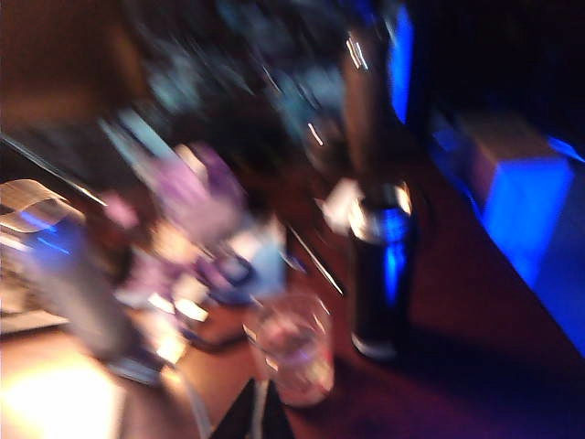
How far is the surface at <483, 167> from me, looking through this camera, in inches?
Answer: roughly 27.8 in
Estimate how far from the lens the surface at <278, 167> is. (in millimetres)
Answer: roughly 759 mm
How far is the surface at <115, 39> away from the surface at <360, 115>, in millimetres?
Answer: roughly 378 mm
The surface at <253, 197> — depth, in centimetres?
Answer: roughly 69.9 cm
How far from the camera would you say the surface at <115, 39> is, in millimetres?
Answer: roughly 587 mm
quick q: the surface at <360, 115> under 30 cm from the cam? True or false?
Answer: false
